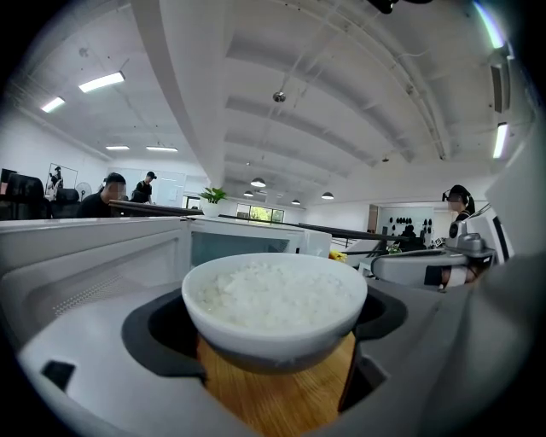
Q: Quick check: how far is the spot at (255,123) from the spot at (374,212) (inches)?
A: roughly 246.1 in
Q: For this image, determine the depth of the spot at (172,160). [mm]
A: roughly 3590 mm
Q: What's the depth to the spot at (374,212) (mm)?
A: roughly 5283 mm
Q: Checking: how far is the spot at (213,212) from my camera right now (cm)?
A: roughly 39.7 cm
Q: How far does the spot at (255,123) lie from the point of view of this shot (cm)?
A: roughly 299.5 cm
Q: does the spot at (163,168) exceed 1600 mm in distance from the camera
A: yes
